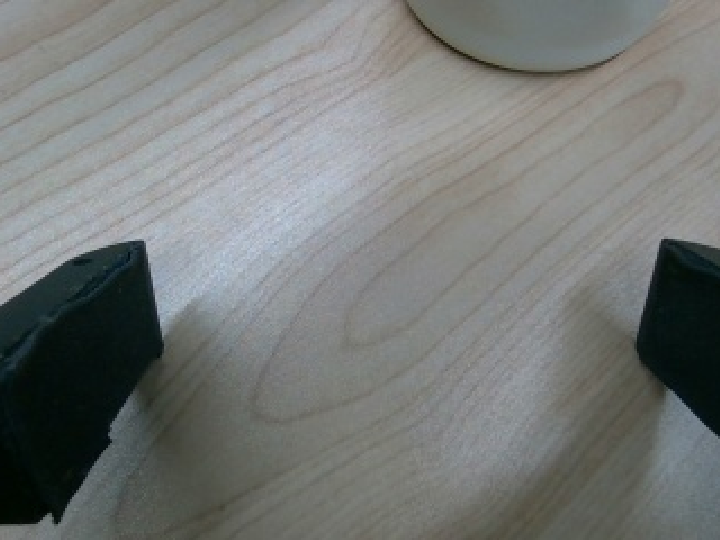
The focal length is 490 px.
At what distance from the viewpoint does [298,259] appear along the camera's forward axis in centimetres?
10.3

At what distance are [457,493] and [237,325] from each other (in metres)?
0.052

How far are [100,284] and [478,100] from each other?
0.093 m

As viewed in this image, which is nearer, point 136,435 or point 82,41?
point 136,435

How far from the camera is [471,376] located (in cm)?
9.3

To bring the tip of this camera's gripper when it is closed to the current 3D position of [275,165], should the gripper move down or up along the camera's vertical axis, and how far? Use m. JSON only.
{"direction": "up", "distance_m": 0.026}

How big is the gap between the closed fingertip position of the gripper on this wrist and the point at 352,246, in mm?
16

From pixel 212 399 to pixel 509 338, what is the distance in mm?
58

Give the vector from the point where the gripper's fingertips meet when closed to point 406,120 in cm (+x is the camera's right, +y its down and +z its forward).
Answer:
(0.0, -3.8, 0.4)

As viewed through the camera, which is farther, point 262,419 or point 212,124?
point 212,124

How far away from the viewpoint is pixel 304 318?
0.322ft

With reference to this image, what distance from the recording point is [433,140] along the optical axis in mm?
114

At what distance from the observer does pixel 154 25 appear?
0.127 meters

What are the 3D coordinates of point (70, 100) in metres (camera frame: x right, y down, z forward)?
(-0.070, -0.041, 0.118)

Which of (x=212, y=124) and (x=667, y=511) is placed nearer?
(x=667, y=511)

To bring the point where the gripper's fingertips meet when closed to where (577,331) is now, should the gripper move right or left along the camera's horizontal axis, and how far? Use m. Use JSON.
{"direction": "right", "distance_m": 0.032}

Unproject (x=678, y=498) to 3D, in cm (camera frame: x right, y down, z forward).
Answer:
(5.6, 4.0, 8.5)

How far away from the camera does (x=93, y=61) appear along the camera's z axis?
12.2 centimetres

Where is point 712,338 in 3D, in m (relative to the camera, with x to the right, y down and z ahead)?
(0.051, 0.010, 0.070)

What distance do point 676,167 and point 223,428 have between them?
11.3 cm

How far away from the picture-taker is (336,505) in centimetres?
8.5

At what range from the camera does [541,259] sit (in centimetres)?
10.3

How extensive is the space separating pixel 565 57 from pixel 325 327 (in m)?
0.085

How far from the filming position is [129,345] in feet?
0.246

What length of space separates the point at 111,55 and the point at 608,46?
122mm
